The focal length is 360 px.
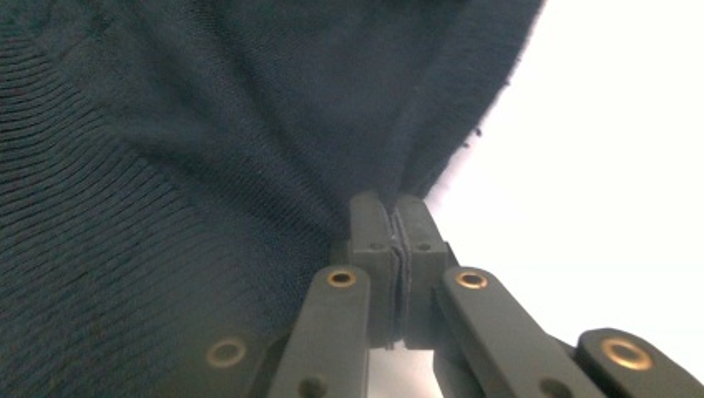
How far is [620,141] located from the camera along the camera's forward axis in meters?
0.161

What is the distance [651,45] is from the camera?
182 millimetres

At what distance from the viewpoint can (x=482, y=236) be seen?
0.148 metres

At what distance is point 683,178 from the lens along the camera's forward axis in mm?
154

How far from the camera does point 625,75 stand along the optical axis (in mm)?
176

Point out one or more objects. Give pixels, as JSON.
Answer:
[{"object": "fabric", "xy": [206, 166]}]

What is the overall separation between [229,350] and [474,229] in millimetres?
116

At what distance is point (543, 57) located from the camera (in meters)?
0.181

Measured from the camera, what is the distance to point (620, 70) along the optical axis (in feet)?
0.580

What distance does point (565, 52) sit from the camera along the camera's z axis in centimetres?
18.2

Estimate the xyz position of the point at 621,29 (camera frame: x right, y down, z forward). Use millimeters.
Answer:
(141, -88, 187)

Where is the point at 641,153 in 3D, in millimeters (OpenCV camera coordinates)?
(129, -20, 158)
